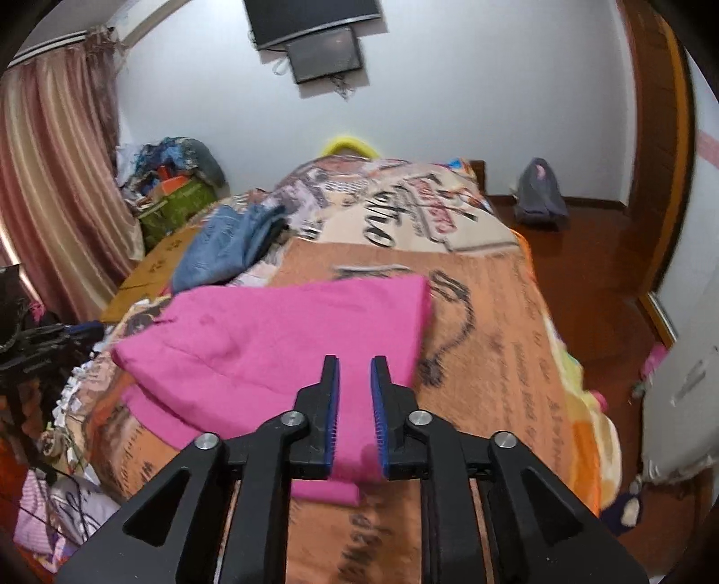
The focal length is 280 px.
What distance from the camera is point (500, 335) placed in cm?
30.0

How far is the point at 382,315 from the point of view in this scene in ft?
0.953

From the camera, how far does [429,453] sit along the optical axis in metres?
0.062

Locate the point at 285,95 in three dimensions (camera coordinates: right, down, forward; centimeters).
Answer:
(-39.5, -120.5, 130.1)

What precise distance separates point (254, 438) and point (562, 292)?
1322 millimetres

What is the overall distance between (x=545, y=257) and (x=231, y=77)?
2.096m

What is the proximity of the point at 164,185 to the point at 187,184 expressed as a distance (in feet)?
0.607

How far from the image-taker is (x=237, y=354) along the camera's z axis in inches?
10.11

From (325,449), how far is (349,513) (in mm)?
145

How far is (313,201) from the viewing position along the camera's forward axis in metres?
0.736

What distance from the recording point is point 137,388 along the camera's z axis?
9.25 inches

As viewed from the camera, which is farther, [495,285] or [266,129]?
[266,129]

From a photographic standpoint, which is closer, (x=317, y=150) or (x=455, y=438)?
(x=455, y=438)

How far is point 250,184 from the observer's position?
1.732 meters

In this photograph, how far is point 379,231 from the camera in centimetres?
48.7

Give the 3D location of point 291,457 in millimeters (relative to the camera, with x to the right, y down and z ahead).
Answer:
(-16, 43, 64)

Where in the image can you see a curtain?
(54,188)
